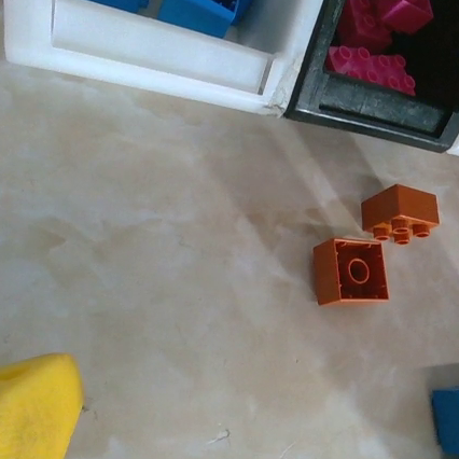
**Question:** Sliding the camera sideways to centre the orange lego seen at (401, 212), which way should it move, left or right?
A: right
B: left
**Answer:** A: right

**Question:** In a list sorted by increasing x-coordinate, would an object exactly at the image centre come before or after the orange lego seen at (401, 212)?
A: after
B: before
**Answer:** B: before

